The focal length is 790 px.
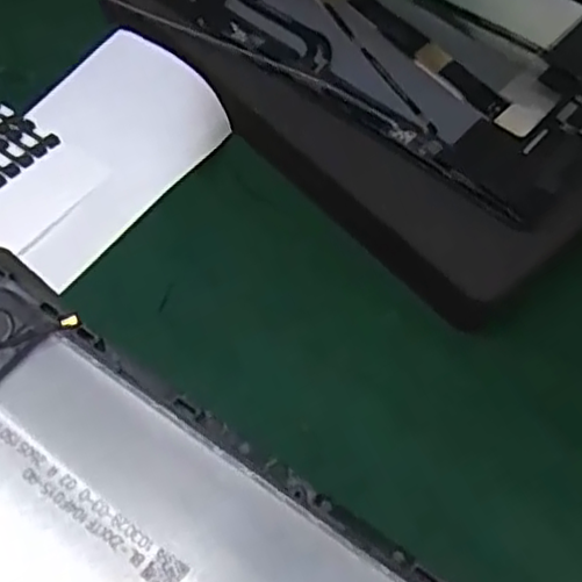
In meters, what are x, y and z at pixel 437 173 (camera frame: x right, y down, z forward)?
(0.059, -0.047, 0.315)

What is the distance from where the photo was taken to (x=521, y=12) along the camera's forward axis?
37.8 cm

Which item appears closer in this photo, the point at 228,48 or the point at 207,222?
the point at 207,222

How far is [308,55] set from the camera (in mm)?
346

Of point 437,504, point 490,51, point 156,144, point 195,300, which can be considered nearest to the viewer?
point 437,504

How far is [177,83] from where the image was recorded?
1.087 feet

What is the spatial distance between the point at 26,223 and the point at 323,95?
0.13m

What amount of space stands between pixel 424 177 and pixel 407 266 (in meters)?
0.04

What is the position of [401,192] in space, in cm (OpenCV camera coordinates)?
(4.4, -3.9, 30.9)

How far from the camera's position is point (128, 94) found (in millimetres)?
325

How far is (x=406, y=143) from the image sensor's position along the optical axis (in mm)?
319

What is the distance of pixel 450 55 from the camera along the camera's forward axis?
1.141ft

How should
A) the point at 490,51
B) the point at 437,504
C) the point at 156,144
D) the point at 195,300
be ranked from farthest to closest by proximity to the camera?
1. the point at 490,51
2. the point at 156,144
3. the point at 195,300
4. the point at 437,504

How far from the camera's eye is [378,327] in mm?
289

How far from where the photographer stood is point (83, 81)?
333mm

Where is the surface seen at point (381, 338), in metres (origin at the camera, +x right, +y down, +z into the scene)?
(0.033, 0.017, 0.287)

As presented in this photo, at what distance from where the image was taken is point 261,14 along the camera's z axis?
35.6cm

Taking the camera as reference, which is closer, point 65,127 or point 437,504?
point 437,504

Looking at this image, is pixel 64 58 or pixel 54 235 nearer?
pixel 54 235

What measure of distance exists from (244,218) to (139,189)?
4.3cm

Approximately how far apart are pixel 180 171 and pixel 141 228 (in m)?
0.03

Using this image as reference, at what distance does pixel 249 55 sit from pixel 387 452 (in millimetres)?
183

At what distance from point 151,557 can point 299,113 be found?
0.21m
